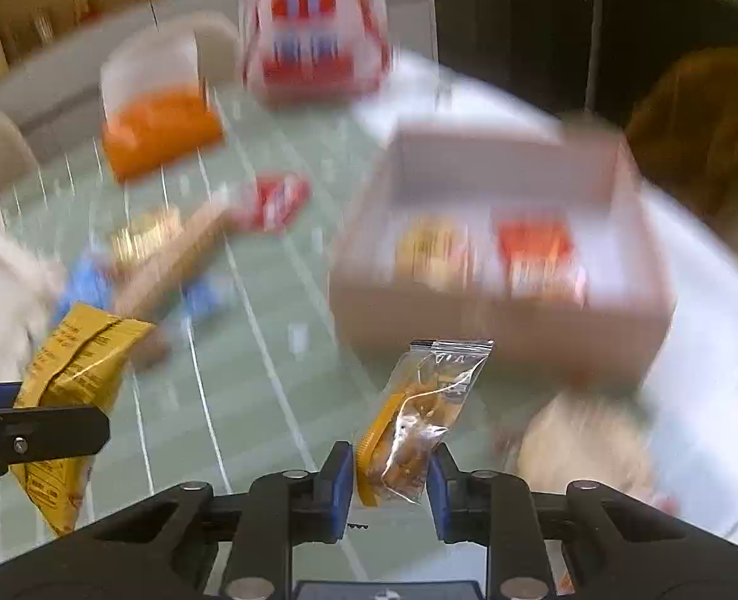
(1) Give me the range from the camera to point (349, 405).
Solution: 274 millimetres.
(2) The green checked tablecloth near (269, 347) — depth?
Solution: 313 millimetres.
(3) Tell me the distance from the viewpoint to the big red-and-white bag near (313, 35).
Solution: 520 millimetres.
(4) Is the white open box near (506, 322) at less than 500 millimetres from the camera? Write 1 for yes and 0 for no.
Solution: 1
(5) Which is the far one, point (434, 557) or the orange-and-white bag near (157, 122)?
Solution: The orange-and-white bag near (157, 122).
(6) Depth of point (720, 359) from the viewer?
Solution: 256 millimetres.
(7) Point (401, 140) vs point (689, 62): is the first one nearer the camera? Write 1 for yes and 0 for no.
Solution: 1
